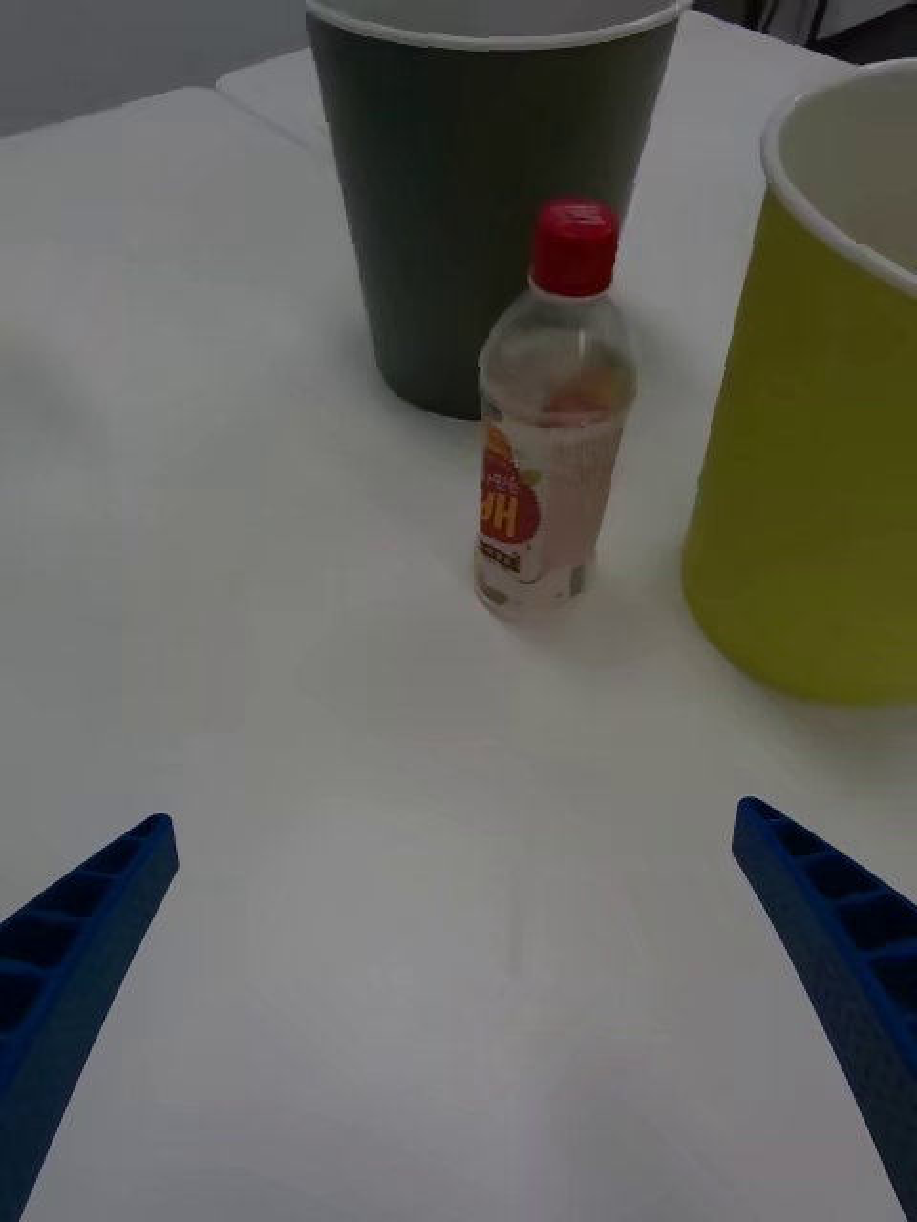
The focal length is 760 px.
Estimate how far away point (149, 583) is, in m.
0.418
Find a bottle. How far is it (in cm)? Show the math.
Location: (545, 461)
Edge pixels: (482, 406), (626, 410)
Apparent span = sqrt((626 - 482)^2 + (410 - 406)^2) = 144 px
Actual span: about 5.9 cm
Distance from the camera = focal length * actual span / apparent span = 760 * 5.9 / 144 = 31.1 cm
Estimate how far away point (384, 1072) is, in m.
0.278
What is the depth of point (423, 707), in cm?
38.0
